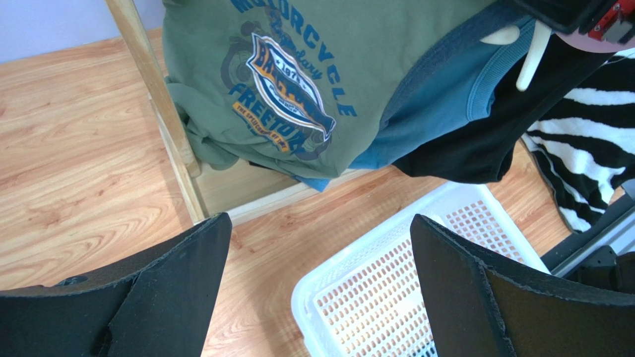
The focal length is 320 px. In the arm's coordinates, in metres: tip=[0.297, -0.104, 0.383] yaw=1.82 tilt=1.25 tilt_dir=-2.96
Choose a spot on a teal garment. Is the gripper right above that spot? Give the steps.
Teal garment: pixel (440, 104)
Going straight down, the gripper lands at: (276, 280)
Offset right in the image ≈ 0.155 m
Offset up in the image ≈ 0.171 m
Image right, in the arm's axes = (cos(yaw), sin(yaw)) = (cos(1.82), sin(1.82)) = (-0.247, 0.969)
Image up, in the arm's axes = (-sin(yaw), cos(yaw)) = (-0.969, -0.247)
Move = offset right * image right + offset up * image up = 0.155 * (-0.247, 0.969) + 0.171 * (-0.969, -0.247) = (-0.204, 0.108) m
Target = tip + move = (0.297, -0.104) + (-0.204, 0.108) = (0.093, 0.004) m
Distance to move = sqrt((-0.204)^2 + 0.108^2) = 0.231 m
Lined up (within 0.02 m)? 0.231 >= 0.02, so no
